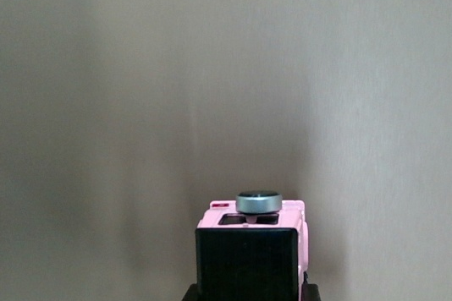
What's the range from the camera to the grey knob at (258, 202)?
13.9 centimeters.
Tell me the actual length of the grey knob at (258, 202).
1.9 centimeters.
